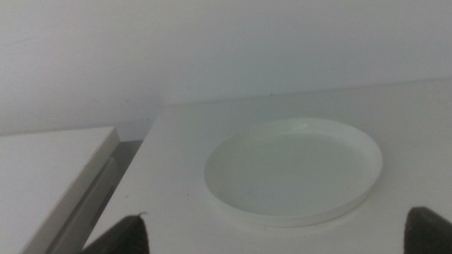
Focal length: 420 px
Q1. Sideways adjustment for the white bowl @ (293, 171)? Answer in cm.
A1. Right: 2.9 cm.

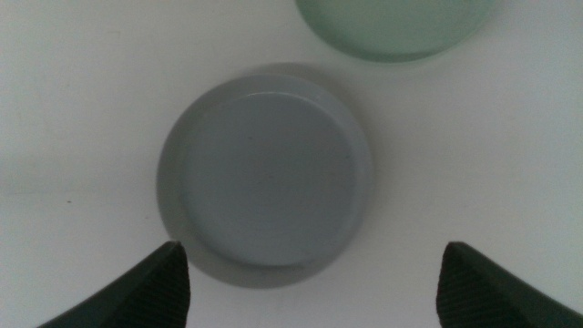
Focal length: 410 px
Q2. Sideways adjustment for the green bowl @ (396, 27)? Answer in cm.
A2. Right: 8.7 cm.

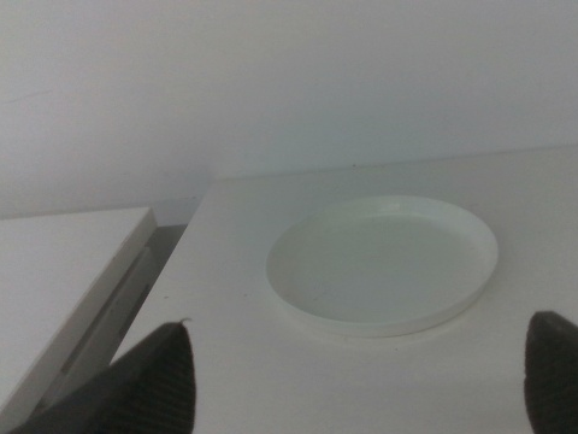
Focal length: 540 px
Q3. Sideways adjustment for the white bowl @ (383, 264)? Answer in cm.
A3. Right: 3.1 cm.

